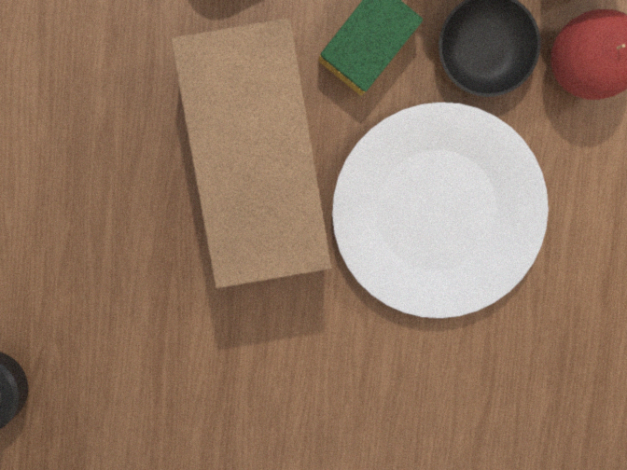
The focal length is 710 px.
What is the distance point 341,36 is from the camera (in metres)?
0.66

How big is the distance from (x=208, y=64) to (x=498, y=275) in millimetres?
346

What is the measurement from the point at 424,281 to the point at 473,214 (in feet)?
0.27

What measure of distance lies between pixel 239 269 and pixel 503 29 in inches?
13.68

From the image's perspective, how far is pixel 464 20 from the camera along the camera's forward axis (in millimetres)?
690

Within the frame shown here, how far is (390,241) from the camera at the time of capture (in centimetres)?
70.8

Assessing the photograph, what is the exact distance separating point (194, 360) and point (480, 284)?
0.968 ft

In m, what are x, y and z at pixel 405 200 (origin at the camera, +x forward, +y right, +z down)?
(0.705, 0.091, -0.035)

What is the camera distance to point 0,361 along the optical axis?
0.67 m

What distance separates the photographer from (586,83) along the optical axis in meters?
0.65

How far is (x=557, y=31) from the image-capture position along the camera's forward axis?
2.311 feet

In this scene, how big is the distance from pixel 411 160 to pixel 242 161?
0.18 metres

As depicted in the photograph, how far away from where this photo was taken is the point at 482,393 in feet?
2.40

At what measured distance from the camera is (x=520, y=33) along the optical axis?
69.1 centimetres

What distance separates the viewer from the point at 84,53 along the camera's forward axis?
67.8cm

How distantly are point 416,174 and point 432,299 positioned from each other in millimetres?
124

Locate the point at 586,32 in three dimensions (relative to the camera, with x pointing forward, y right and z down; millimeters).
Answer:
(640, 241, -180)

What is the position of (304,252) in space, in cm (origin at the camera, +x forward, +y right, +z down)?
(62.5, -0.8, 1.5)
